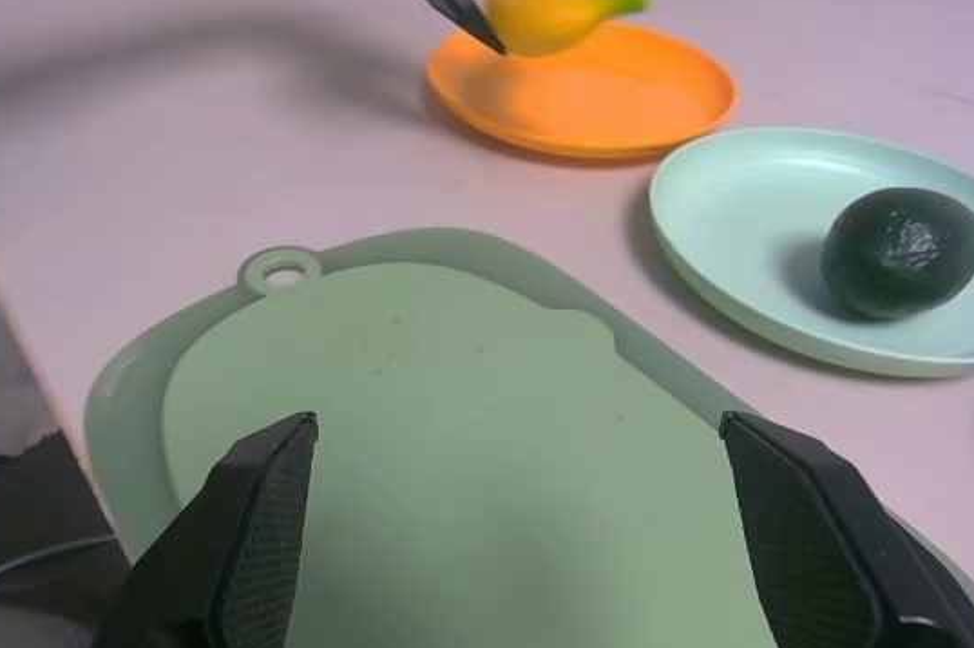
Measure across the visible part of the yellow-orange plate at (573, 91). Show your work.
True size ≈ 19.1 cm
Edges: (435, 91), (735, 91)
Size in pixels = 735 − 435 = 300 px
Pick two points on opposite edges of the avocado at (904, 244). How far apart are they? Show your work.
True size ≈ 5.2 cm
Edges: (904, 189), (904, 315)
Size in pixels = 315 − 189 = 126 px
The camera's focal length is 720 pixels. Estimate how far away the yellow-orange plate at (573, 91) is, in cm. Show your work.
Distance from the camera = focal length × true size / size in pixels = 720 × 19.1 / 300 = 45.8 cm
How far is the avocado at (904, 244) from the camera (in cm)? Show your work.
Distance from the camera = focal length × true size / size in pixels = 720 × 5.2 / 126 = 29.7 cm
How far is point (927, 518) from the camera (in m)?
0.24
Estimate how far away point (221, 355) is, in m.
0.28
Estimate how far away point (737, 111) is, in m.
0.46
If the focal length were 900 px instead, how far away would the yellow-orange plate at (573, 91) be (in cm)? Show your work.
Distance from the camera = focal length × true size / size in pixels = 900 × 19.1 / 300 = 57.3 cm
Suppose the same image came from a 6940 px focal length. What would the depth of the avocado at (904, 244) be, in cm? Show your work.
Distance from the camera = focal length × true size / size in pixels = 6940 × 5.2 / 126 = 286.4 cm
